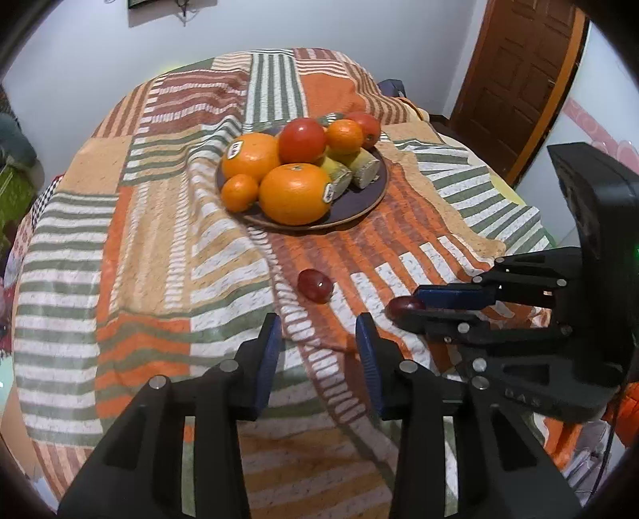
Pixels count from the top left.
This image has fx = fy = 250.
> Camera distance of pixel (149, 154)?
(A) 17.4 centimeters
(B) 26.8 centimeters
(B) 26.8 centimeters
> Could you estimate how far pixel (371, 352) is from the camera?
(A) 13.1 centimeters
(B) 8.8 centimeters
(B) 8.8 centimeters
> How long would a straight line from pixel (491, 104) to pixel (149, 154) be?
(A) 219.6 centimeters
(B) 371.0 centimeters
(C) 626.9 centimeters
(A) 219.6 centimeters
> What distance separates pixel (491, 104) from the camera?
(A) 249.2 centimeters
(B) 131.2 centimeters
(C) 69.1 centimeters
(B) 131.2 centimeters
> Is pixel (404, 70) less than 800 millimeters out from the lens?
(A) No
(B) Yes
(A) No
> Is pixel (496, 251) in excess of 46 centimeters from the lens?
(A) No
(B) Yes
(A) No
